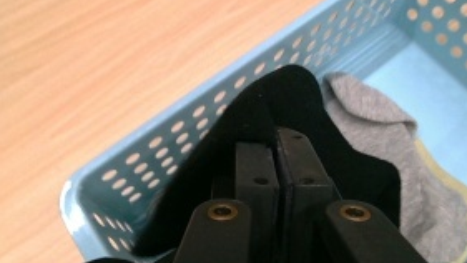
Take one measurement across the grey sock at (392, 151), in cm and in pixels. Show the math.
Real span ~ 14.4 cm
Edges: (345, 74), (457, 257)
Span in pixels = sqrt((457 - 345)**2 + (257 - 74)**2) = 215 px
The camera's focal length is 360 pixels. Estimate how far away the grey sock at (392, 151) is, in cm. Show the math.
Depth = focal length * real span / span in pixels = 360 * 14.4 / 215 = 24.1 cm
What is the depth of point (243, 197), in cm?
8.7
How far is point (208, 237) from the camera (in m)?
0.069
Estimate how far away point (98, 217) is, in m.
0.190
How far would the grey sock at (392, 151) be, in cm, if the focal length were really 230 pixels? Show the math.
Depth = focal length * real span / span in pixels = 230 * 14.4 / 215 = 15.4 cm
